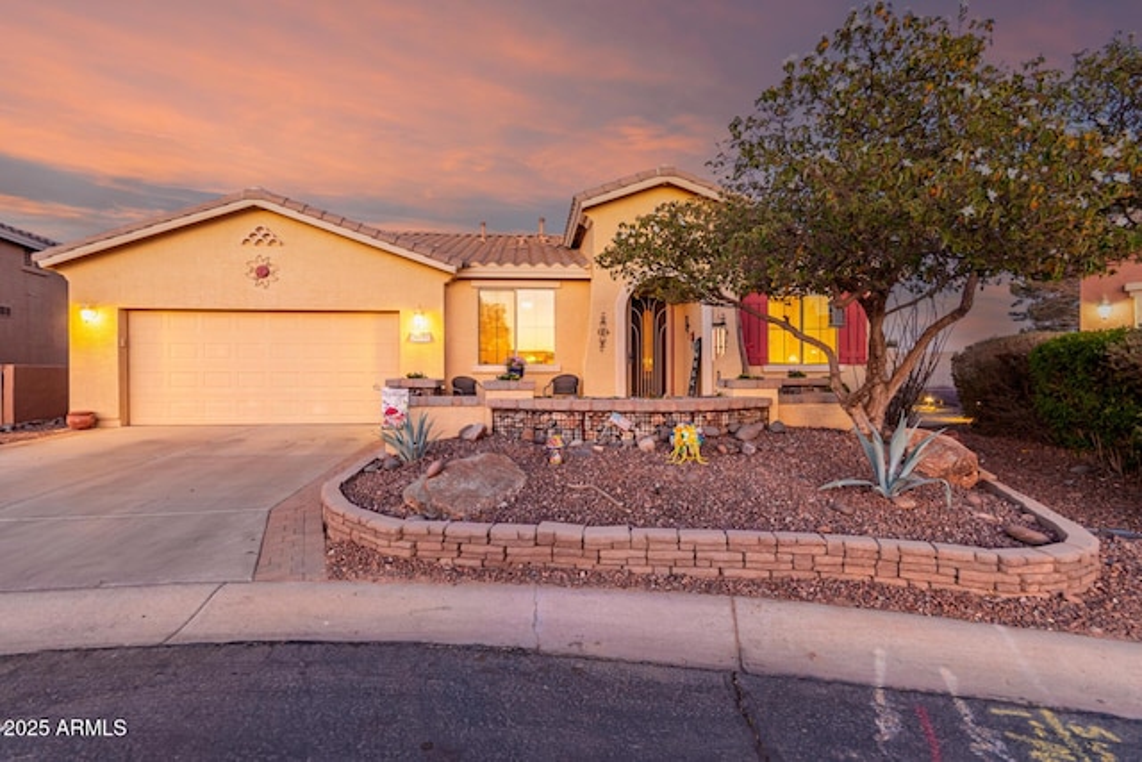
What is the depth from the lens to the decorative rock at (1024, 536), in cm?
430.9
